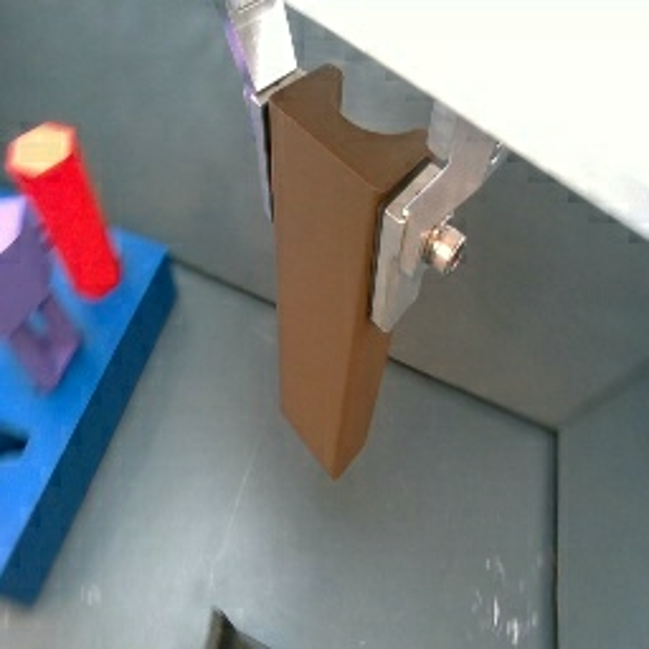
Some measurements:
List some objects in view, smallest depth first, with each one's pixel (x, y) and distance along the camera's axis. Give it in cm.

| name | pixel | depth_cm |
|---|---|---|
| blue board | [51, 444] | 28.0 |
| purple block | [39, 333] | 29.7 |

